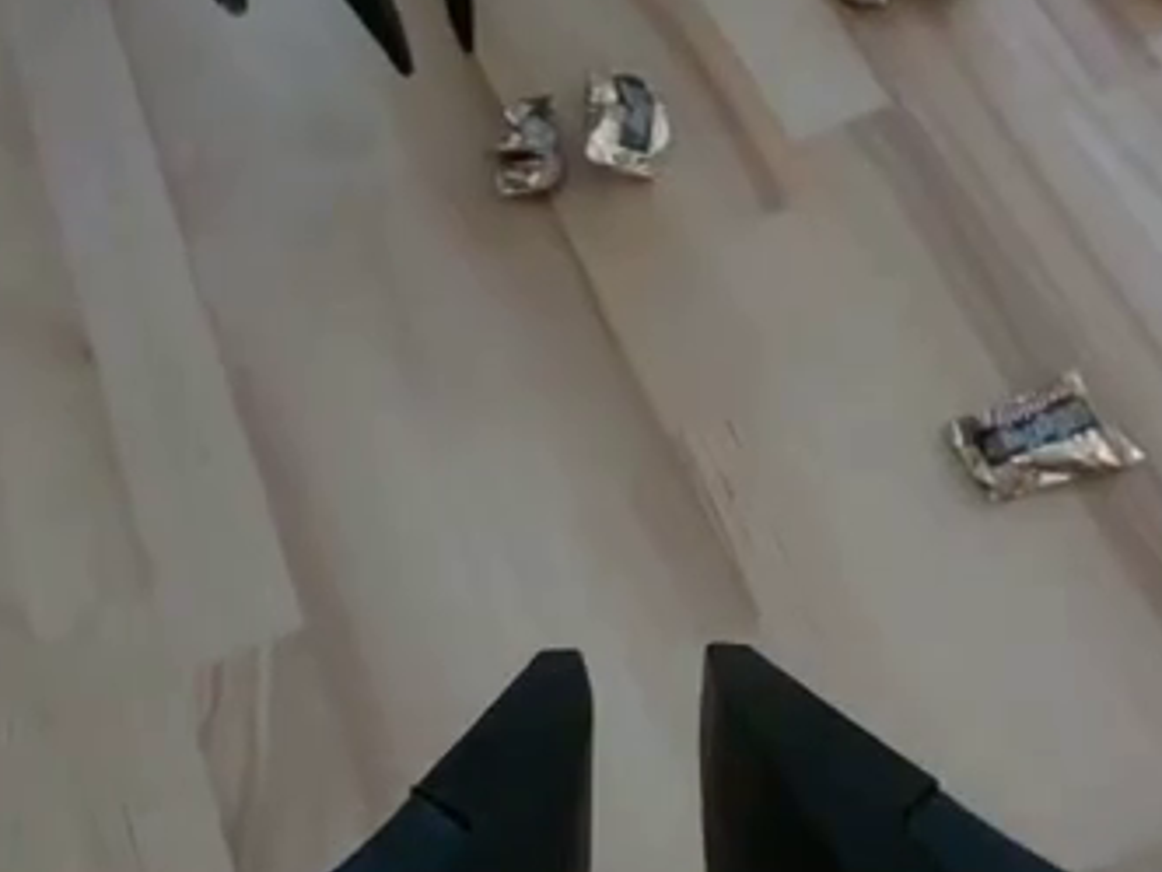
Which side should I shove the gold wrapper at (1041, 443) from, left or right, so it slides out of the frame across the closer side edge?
Left.
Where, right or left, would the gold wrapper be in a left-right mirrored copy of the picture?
Left.
